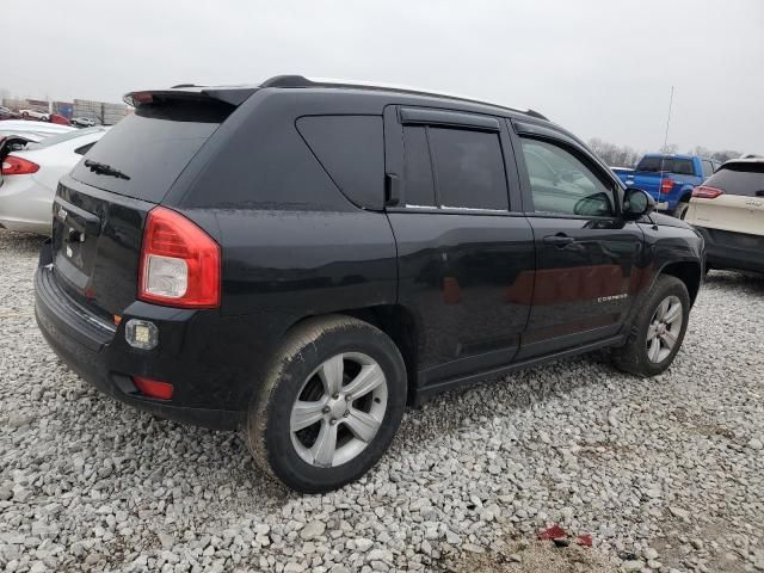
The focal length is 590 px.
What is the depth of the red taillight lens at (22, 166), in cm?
634.4
